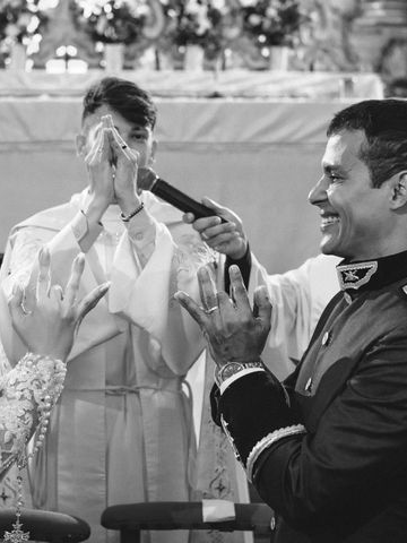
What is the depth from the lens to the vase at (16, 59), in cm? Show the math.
Opposite edges: (17, 43), (17, 71)
Real span parallel to the image plane: about 17.8 cm
Span in the image = 71 - 43 = 28 px
Focal length: about 1190 px
Distance from the camera = focal length * real span / span in the image = 1190 * 17.8 / 28 = 756.5 cm
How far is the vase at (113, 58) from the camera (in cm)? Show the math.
Opposite edges: (113, 43), (113, 73)
Real span parallel to the image plane: about 18.8 cm
Span in the image = 73 - 43 = 30 px
Distance from the camera = focal length * real span / span in the image = 1190 * 18.8 / 30 = 745.7 cm
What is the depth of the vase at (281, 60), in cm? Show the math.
Opposite edges: (279, 46), (279, 71)
Real span parallel to the image plane: about 16.3 cm
Span in the image = 71 - 46 = 25 px
Distance from the camera = focal length * real span / span in the image = 1190 * 16.3 / 25 = 775.9 cm
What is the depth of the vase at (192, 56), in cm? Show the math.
Opposite edges: (194, 45), (194, 71)
Real span parallel to the image plane: about 17.1 cm
Span in the image = 71 - 45 = 26 px
Distance from the camera = focal length * real span / span in the image = 1190 * 17.1 / 26 = 782.7 cm
